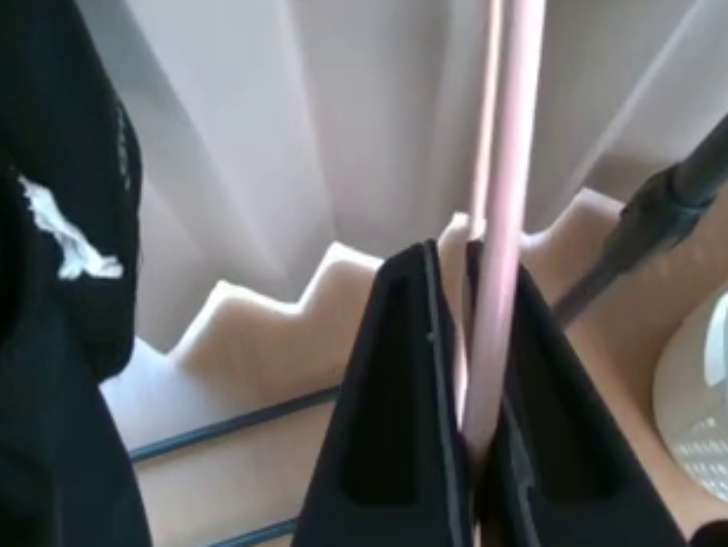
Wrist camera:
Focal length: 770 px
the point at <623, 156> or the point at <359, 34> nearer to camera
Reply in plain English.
Of the two, the point at <623, 156> and the point at <359, 34>, the one nearest the camera is the point at <359, 34>.
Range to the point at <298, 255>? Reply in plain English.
The point at <298, 255> lies at roughly 1038 mm from the camera.
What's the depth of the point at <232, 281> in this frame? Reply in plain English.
The point at <232, 281> lies at roughly 1120 mm from the camera.
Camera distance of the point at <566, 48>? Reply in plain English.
From the look of it, the point at <566, 48> is 760 mm from the camera.
